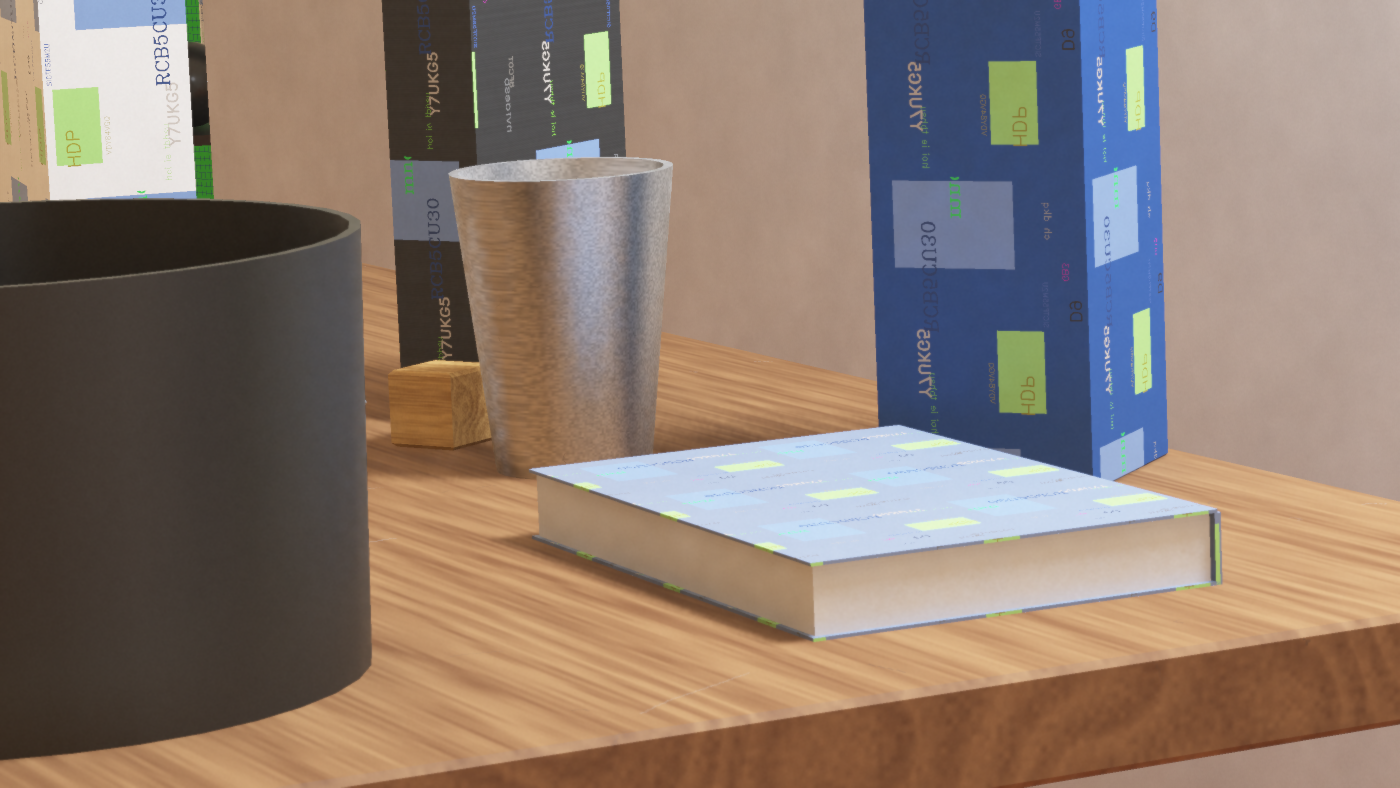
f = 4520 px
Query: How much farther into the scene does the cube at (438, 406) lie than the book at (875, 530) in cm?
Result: about 29 cm
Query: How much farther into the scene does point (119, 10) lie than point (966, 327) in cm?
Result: about 49 cm
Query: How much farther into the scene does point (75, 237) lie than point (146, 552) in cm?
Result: about 17 cm
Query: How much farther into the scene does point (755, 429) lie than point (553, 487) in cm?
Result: about 20 cm
